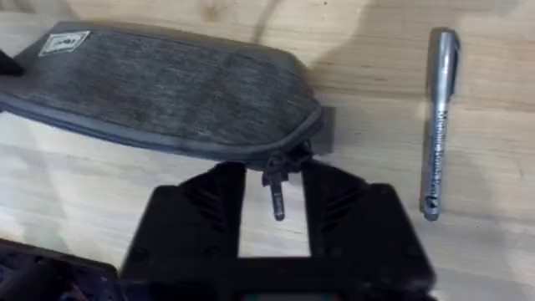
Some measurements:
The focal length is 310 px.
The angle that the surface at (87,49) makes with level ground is 59 degrees.
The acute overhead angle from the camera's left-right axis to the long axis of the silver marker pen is 82 degrees.
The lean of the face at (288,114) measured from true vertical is 36 degrees.
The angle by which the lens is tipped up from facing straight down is 29 degrees.
